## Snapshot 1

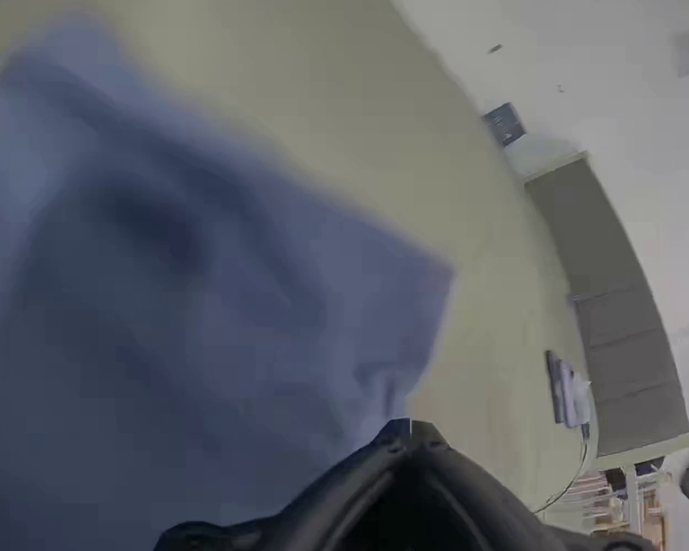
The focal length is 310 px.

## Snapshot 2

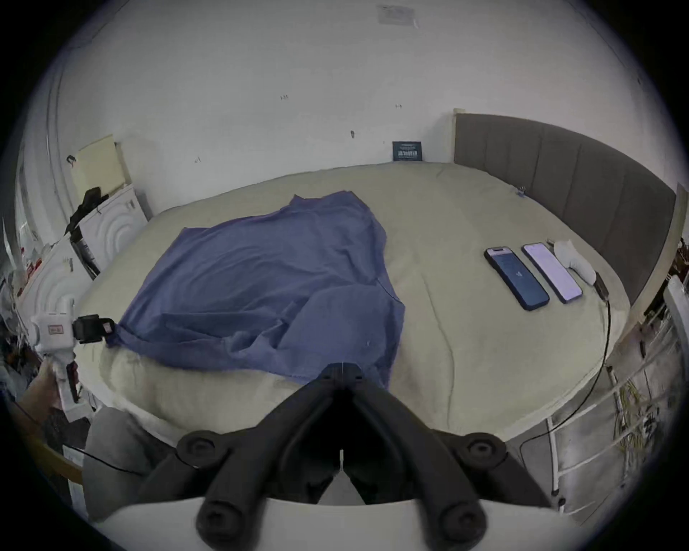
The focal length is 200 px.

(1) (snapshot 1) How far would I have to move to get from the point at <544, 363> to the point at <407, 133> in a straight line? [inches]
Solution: About 18.2 in
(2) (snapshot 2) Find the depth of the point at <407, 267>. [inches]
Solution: About 13.1 in
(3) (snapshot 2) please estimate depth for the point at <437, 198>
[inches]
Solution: About 20.6 in
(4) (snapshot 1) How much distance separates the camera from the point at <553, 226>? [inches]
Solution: About 37.8 in
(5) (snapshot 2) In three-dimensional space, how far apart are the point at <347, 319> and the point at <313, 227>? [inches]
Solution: About 10.7 in
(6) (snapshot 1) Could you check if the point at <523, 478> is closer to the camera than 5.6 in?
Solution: No
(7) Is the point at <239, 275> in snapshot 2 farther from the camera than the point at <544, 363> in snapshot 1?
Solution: No
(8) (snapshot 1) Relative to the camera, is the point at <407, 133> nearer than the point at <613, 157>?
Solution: Yes
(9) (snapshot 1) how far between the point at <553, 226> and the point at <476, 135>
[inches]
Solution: About 21.5 in
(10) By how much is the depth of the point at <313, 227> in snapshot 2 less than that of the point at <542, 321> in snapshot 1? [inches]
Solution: 3.5 in
